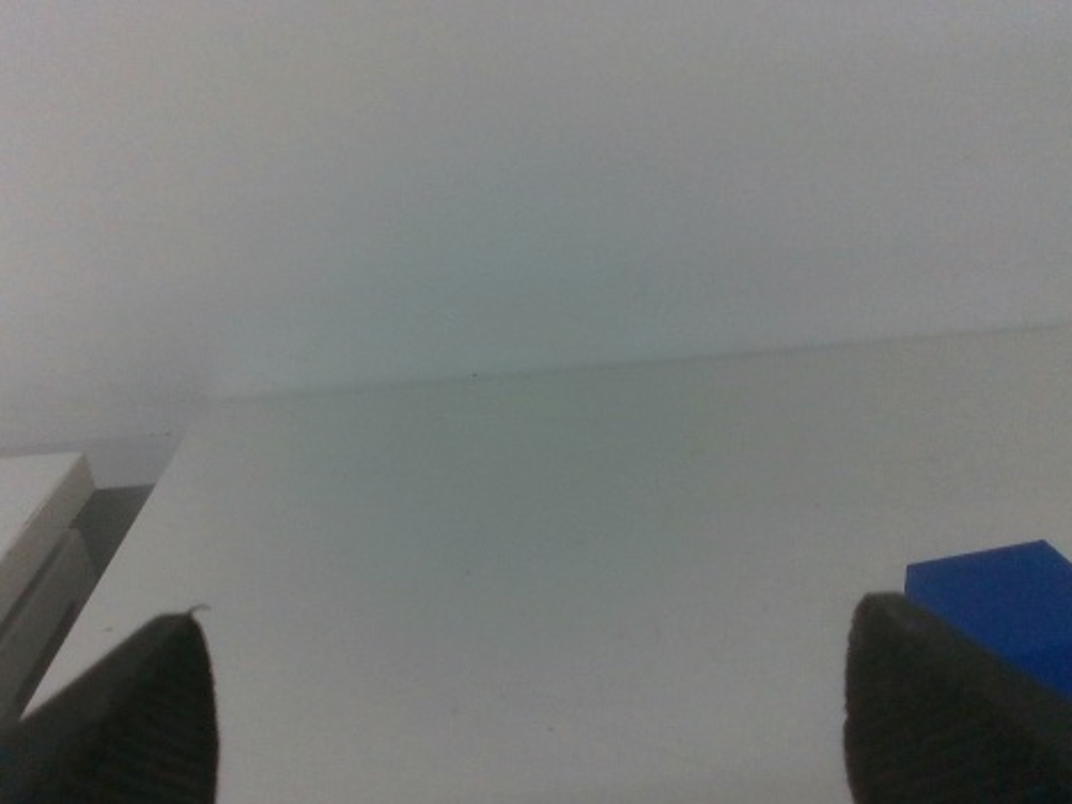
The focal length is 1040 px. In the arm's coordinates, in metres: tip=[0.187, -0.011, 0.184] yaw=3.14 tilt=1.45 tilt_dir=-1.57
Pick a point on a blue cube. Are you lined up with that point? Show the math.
Blue cube: at (1013, 596)
Spot straight below the gripper: below the image
Offset right in the image ≈ 0.155 m
Offset up in the image ≈ 0.175 m
Image right, in the arm's axes = (cos(yaw), sin(yaw)) = (cos(3.14), sin(3.14)) = (-1.000, 0.002)
Image up, in the arm's axes = (-sin(yaw), cos(yaw)) = (-0.002, -1.000)
Move = offset right × image right + offset up × image up = 0.155 × (-1.000, 0.002) + 0.175 × (-0.002, -1.000) = (-0.155, -0.175) m
Target = tip + move = (0.187, -0.011) + (-0.155, -0.175) = (0.032, -0.186) m
Length of the move = √((-0.155)² + (-0.175)²) = 0.234 m
Lined up (within 0.02 m)? 0.234 ≥ 0.02, so no
